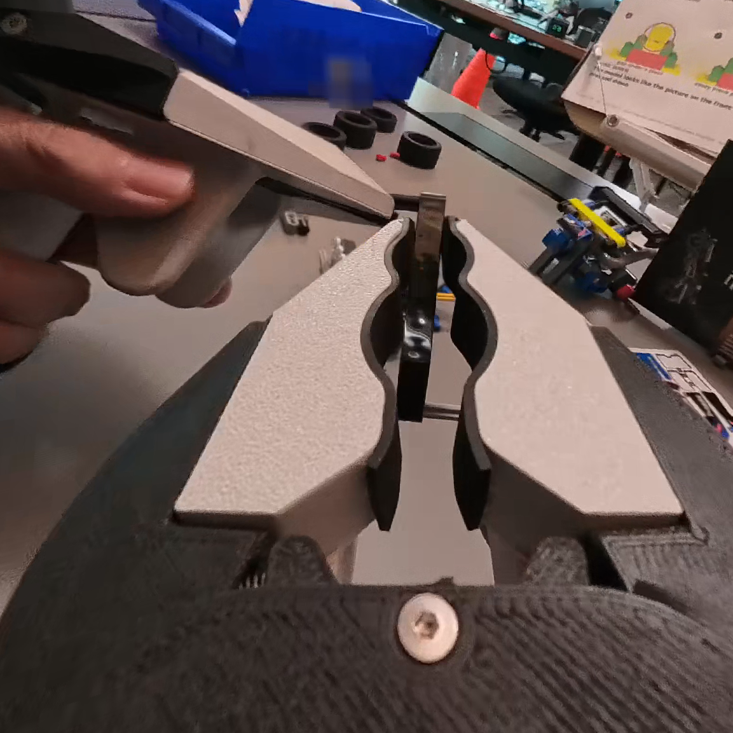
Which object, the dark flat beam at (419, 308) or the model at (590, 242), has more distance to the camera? the model
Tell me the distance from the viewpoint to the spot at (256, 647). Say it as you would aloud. fifty-six millimetres
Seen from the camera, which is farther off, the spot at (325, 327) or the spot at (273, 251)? the spot at (273, 251)
